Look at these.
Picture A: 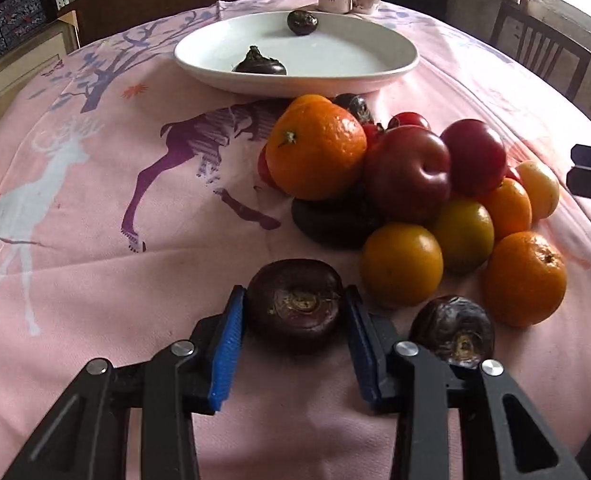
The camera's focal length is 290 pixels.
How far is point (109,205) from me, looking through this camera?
approximately 163 millimetres
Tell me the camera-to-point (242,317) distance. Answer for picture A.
approximately 111 millimetres
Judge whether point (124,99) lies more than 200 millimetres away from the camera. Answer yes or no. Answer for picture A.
yes
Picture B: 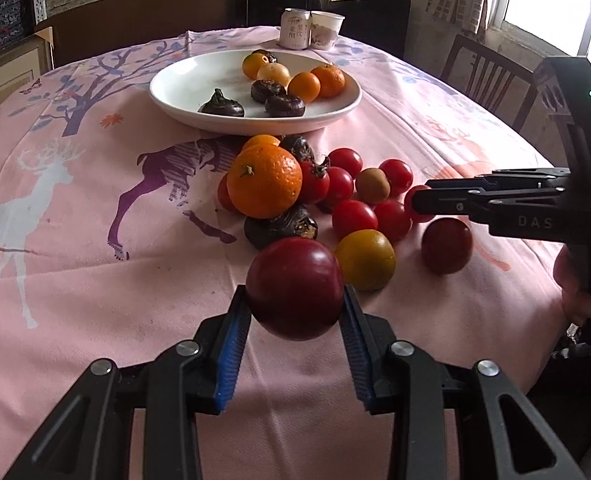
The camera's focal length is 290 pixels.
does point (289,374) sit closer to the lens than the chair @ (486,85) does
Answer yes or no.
yes
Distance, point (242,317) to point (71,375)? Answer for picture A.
approximately 95 millimetres
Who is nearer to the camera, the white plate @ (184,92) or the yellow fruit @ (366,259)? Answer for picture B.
the yellow fruit
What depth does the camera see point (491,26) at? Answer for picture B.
approximately 966 millimetres
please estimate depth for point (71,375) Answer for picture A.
approximately 99 millimetres
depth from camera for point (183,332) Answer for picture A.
approximately 120 millimetres
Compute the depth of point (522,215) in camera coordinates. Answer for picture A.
approximately 120 millimetres
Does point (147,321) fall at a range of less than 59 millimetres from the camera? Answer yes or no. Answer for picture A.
no
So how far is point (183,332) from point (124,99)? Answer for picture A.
approximately 259 millimetres
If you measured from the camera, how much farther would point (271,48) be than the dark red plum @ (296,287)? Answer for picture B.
approximately 417 millimetres
